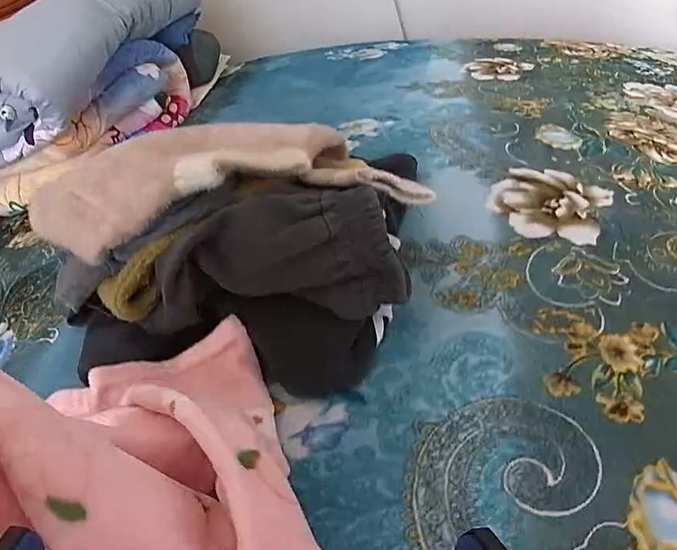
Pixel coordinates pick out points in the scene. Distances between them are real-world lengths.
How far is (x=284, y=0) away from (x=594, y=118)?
1.137m

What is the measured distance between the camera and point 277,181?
1.555 ft

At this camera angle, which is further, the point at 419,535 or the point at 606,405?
the point at 606,405

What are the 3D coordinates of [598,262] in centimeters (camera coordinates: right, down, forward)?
(27.1, -2.9, 45.2)

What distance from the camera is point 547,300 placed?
1.407ft

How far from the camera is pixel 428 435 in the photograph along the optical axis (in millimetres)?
347

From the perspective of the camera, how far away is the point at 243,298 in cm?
42.7

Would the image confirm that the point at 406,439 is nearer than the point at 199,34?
Yes

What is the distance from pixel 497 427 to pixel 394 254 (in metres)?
0.151

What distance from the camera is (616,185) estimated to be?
0.548m

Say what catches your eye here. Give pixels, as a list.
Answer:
- pink garment (155, 528)

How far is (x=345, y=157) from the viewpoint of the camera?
609 mm

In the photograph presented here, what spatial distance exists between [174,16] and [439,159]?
84.1 centimetres

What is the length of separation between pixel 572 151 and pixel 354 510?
57.8cm

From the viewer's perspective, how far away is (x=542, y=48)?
104.5 cm

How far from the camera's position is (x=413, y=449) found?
0.341m

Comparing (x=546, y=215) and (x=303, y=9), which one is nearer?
(x=546, y=215)

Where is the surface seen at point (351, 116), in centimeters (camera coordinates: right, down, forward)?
(3.3, -29.3, 85.6)
